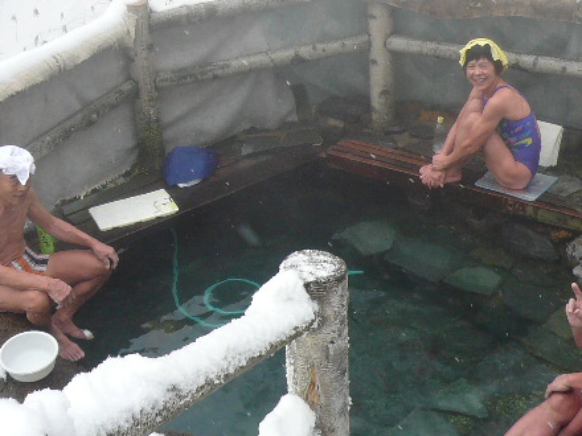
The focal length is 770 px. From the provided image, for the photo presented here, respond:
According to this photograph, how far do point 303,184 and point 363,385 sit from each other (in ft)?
8.94

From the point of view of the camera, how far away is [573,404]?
4.04 metres

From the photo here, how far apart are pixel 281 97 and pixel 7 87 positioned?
3.20 metres

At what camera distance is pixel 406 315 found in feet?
19.1

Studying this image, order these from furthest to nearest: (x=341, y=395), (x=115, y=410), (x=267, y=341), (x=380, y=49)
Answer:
(x=380, y=49), (x=341, y=395), (x=267, y=341), (x=115, y=410)

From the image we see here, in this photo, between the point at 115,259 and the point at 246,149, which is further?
the point at 246,149

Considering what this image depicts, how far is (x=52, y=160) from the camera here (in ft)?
20.8

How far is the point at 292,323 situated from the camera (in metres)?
2.15

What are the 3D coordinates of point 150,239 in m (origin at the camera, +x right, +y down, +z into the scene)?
(-1.21, 0.19, 6.71)

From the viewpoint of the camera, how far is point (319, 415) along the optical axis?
8.27 feet

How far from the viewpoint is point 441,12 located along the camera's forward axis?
679 centimetres

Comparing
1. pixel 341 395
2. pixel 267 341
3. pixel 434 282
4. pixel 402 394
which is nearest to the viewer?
pixel 267 341

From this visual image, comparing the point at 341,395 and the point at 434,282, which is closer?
the point at 341,395

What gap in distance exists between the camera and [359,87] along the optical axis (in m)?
8.06

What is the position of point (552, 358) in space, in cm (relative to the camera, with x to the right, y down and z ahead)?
(184, 99, 526)

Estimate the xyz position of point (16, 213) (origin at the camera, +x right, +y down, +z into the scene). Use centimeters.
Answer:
(-179, -3, 516)

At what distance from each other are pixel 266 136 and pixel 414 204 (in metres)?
1.75

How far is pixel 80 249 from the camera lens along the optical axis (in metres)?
6.02

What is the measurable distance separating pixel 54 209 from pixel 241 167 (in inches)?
69.7

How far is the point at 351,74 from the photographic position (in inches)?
315

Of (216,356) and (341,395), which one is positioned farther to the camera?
(341,395)

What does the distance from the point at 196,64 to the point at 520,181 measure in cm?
321

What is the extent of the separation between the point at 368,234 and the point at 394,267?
20.6 inches
